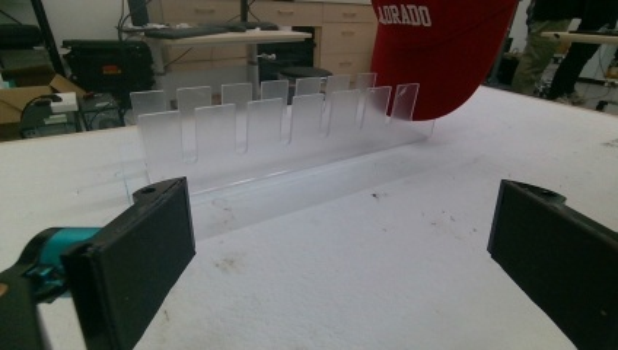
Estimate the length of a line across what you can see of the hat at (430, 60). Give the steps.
True span ≈ 12.4 cm
Edge pixels: (372, 60), (493, 60)
Span in the image = 493 - 372 = 121 px
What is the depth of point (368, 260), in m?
0.193
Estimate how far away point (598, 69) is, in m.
4.034
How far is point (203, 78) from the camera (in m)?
1.882
